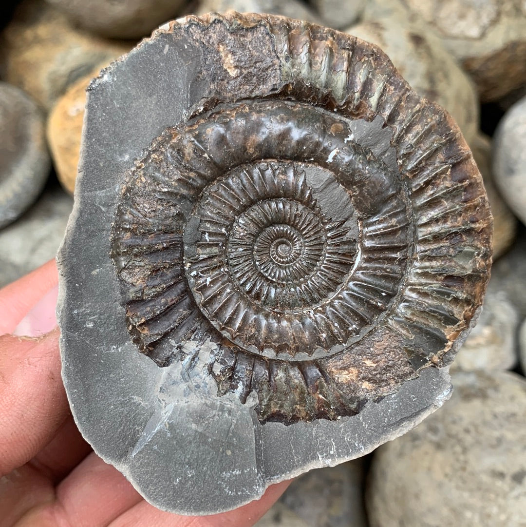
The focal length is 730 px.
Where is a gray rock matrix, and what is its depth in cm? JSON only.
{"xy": [176, 395], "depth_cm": 15.3}
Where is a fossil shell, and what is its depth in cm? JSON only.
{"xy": [262, 256], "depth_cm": 15.2}
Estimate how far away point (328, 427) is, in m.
0.155
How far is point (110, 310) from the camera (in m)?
0.151
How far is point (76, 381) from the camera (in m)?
0.149
